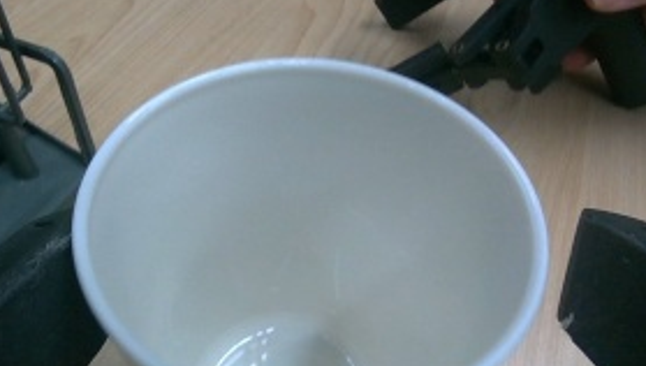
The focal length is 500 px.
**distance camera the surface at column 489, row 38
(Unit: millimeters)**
Approximately 215 mm.

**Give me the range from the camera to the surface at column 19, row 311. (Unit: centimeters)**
The depth is 6.3 cm.

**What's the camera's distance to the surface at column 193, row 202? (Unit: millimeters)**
112 mm or so.

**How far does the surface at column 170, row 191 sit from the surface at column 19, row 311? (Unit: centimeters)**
I get 4.5 cm.

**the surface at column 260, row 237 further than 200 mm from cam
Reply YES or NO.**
NO

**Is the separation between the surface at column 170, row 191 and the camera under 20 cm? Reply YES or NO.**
YES

